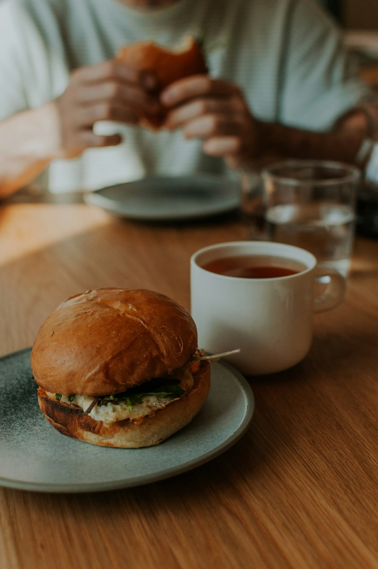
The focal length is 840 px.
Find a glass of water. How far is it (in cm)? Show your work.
Location: (312, 208)
Endpoints: (282, 163), (349, 266)
Apparent span = √((349 − 282)² + (266 − 163)²) = 123 px
Actual span ≈ 12.2 cm
Depth = focal length × actual span ÷ apparent span = 840 × 12.2 ÷ 123 = 83.3 cm
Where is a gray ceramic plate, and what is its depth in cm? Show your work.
Location: (168, 198)
Endpoints: (85, 200), (239, 195)
Apparent span = √((239 − 85)² + (200 − 195)²) = 154 px
Actual span ≈ 19.0 cm
Depth = focal length × actual span ÷ apparent span = 840 × 19.0 ÷ 154 = 103.6 cm
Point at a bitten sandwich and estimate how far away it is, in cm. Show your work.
Location: (164, 65)
Endpoints: (116, 58), (204, 58)
Apparent span = 204 − 116 = 88 px
Actual span ≈ 10.6 cm
Depth = focal length × actual span ÷ apparent span = 840 × 10.6 ÷ 88 = 101.2 cm
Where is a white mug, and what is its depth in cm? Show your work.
Location: (260, 307)
Endpoints: (191, 308), (340, 301)
Apparent span = √((340 − 191)² + (308 − 301)²) = 149 px
Actual span ≈ 10.8 cm
Depth = focal length × actual span ÷ apparent span = 840 × 10.8 ÷ 149 = 60.9 cm
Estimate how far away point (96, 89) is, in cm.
105.9
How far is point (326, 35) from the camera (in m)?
1.42
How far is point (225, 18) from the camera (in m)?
1.41
